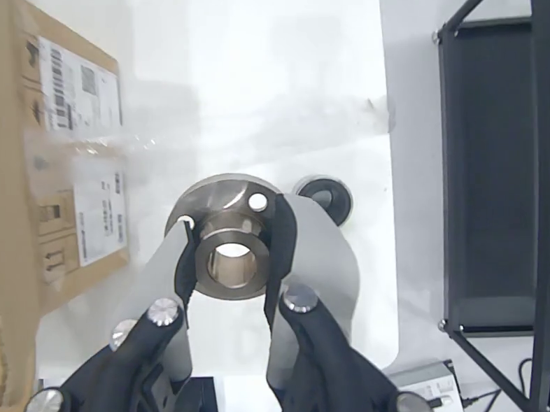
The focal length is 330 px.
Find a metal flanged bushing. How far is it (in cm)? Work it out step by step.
Pixel: (227, 210)
Edges: (212, 296), (226, 174)
Size in the image = √((226 - 212)² + (296 - 174)²) = 123 px
Real size ≈ 4.8 cm
Depth = focal length × real size / size in the image = 330 × 4.8 / 123 = 12.9 cm
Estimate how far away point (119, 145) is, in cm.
37.5
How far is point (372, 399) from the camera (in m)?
0.072
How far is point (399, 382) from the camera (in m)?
0.955
